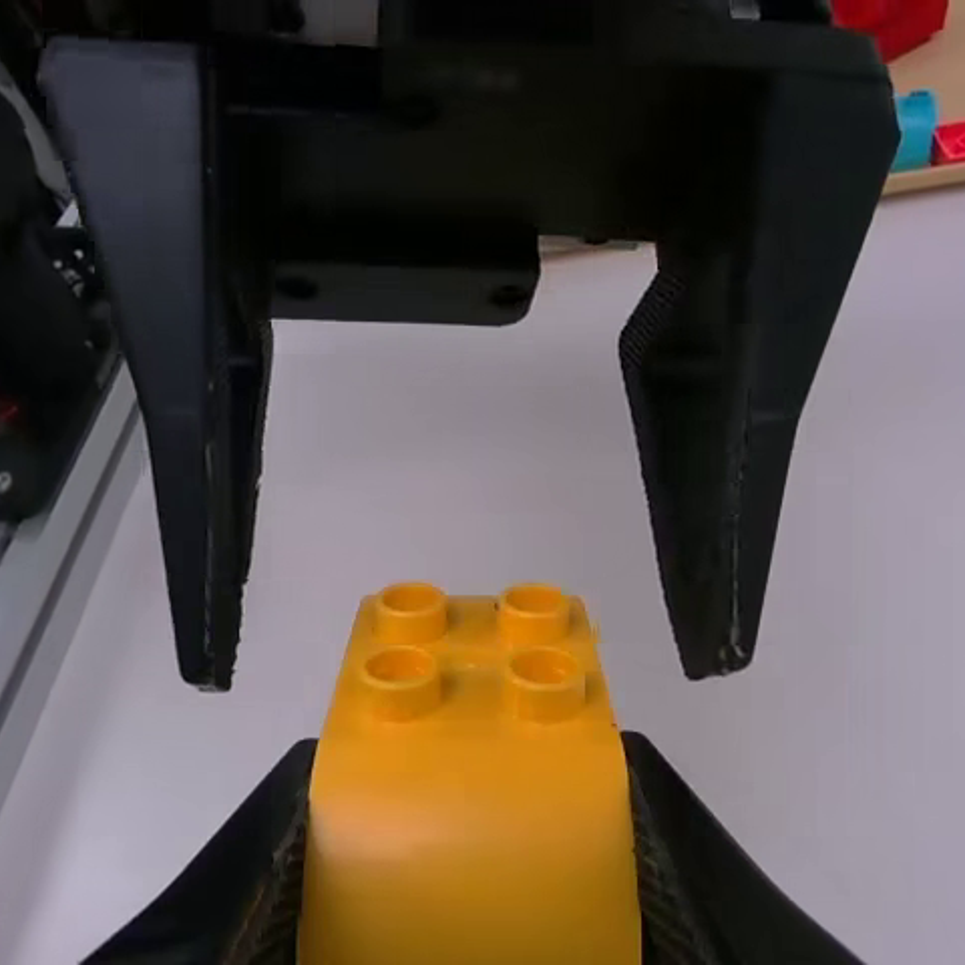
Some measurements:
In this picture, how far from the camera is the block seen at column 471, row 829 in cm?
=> Its depth is about 7.4 cm.
